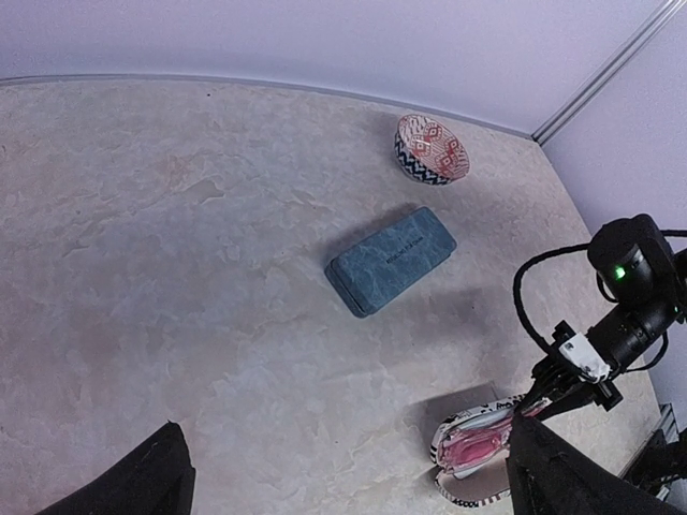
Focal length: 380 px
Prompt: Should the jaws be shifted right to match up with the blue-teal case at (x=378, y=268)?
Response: yep

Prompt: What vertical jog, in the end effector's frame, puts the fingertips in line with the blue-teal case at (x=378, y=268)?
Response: down 8.8 cm

